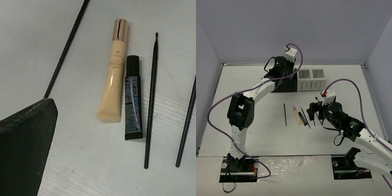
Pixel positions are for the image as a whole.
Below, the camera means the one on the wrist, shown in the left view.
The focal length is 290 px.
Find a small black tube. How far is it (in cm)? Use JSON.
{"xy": [133, 97], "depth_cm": 32.7}
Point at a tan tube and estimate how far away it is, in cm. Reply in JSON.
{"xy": [112, 73], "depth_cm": 34.1}
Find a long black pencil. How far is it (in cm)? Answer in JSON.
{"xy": [69, 42], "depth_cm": 37.8}
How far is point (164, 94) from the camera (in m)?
0.339
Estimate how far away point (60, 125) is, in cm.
34.8
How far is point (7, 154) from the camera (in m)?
0.098
